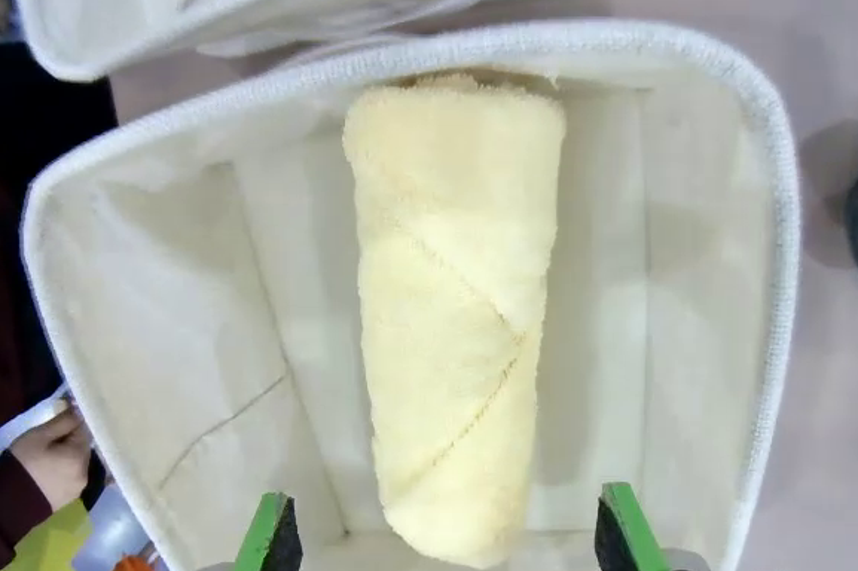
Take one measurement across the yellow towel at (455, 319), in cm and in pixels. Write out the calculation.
Real span ≈ 7.1 cm
Edge pixels: (361, 311), (543, 327)
Apparent span = √((543 − 361)² + (327 − 311)²) = 183 px
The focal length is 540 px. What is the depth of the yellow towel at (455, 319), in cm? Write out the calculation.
Distance from the camera = focal length × real span ÷ apparent span = 540 × 7.1 ÷ 183 = 21.0 cm
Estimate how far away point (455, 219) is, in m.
0.177
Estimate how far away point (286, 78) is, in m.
0.108
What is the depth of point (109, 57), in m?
0.122
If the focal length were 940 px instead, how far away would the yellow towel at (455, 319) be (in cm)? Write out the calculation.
Distance from the camera = focal length × real span ÷ apparent span = 940 × 7.1 ÷ 183 = 36.5 cm
